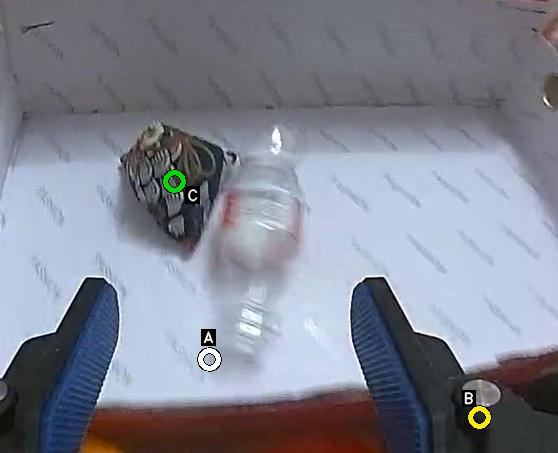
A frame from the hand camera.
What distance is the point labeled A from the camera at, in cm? 18.6cm
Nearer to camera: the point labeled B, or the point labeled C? the point labeled B
